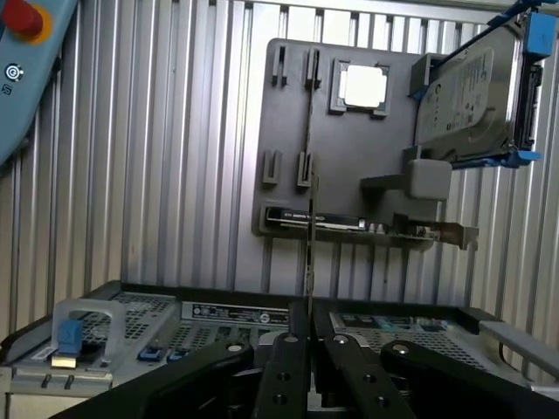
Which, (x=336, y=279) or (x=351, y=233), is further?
(x=336, y=279)

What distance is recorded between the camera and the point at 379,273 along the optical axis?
1.294 feet

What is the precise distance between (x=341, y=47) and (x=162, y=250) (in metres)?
0.298

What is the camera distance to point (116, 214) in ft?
1.239

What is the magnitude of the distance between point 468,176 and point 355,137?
14.3 centimetres

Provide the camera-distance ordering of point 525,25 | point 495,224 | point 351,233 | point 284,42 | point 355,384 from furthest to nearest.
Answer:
point 495,224
point 284,42
point 351,233
point 525,25
point 355,384

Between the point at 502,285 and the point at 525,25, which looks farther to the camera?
the point at 502,285

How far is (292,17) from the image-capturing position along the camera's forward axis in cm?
37.7

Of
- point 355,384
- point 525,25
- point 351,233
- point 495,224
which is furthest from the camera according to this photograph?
point 495,224

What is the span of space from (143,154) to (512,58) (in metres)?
0.343

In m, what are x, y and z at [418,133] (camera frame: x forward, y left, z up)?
(0.363, -0.149, 0.085)

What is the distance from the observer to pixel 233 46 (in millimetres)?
377

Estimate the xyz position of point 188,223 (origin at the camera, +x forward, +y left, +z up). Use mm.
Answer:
(382, 101, -10)

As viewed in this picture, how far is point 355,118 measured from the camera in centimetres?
37.5

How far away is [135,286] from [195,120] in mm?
195

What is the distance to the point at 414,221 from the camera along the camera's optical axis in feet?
1.130

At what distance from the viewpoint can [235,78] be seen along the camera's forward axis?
37.8 cm

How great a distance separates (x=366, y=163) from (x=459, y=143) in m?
0.106

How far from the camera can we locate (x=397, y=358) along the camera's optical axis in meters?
0.097

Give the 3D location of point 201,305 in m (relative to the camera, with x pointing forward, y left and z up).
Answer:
(0.369, 0.083, -0.098)

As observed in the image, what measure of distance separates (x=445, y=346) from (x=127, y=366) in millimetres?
262

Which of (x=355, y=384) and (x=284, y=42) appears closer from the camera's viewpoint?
(x=355, y=384)

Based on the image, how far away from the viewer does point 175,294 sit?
1.231ft
